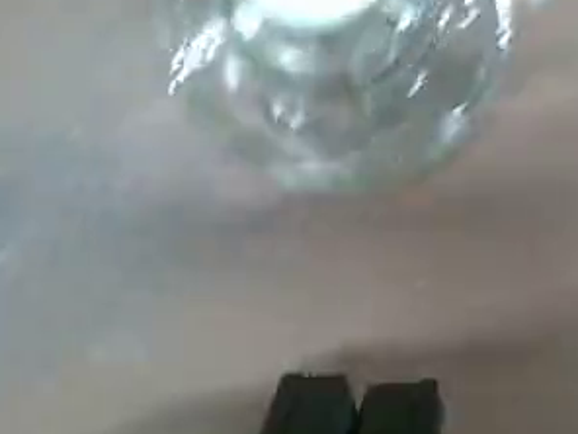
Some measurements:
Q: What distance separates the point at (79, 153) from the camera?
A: about 20.9 cm
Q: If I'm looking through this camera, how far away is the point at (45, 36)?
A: about 20.8 cm
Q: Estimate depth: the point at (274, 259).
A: about 20.6 cm
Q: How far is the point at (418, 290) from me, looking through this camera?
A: about 20.3 cm
